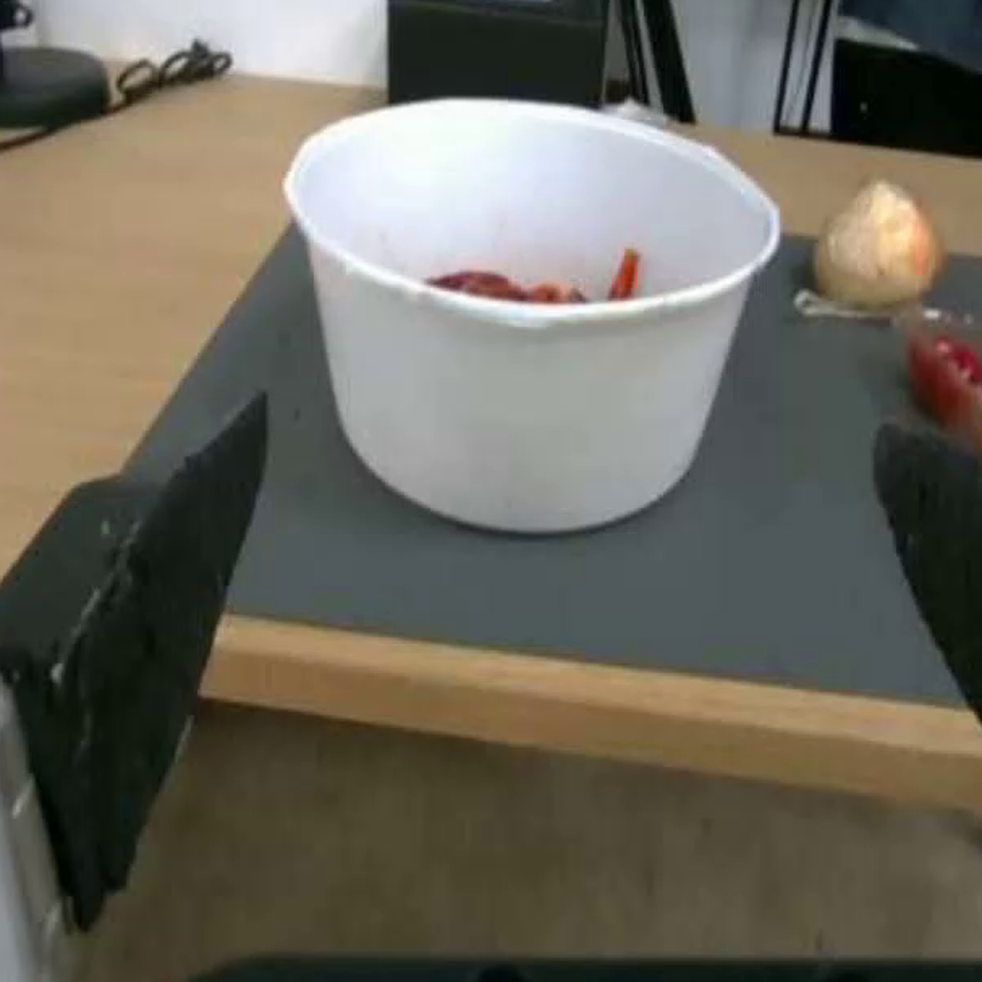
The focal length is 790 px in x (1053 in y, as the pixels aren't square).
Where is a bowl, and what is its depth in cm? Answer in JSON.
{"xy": [533, 313], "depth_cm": 27.6}
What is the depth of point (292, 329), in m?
0.458
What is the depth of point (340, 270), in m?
0.306
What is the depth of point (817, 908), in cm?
110.2
